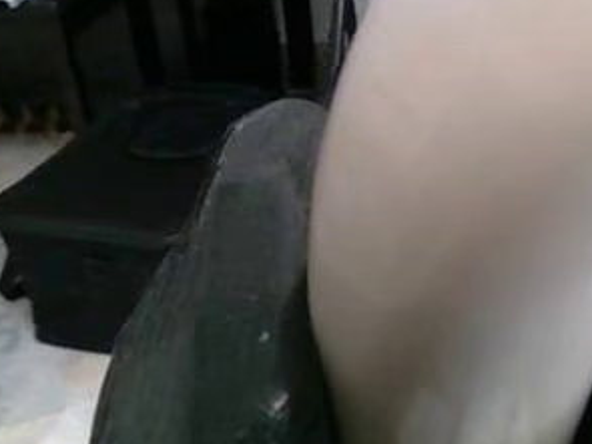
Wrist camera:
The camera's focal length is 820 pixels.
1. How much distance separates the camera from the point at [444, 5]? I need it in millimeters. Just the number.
69
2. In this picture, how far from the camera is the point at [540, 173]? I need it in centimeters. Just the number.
7.0
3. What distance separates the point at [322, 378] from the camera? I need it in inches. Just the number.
2.7
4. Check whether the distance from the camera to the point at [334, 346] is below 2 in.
no
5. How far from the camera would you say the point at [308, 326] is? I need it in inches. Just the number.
2.7
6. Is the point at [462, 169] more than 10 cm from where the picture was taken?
no
